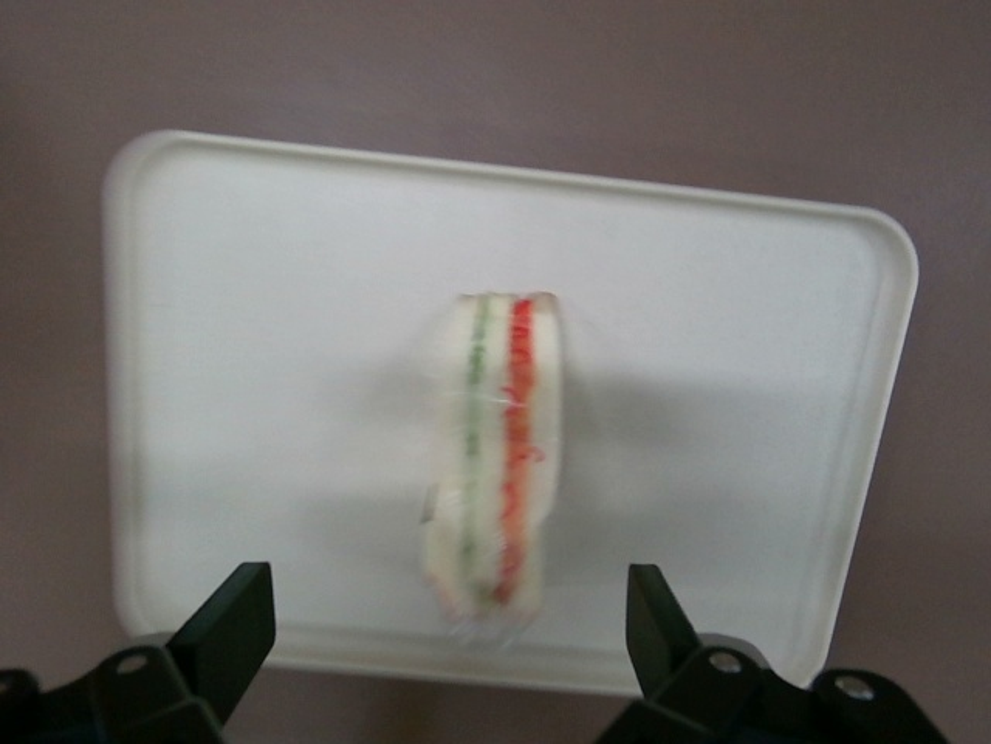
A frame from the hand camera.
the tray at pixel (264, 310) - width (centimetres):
27.5
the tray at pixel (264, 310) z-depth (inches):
11.6
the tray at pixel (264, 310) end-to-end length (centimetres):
39.5
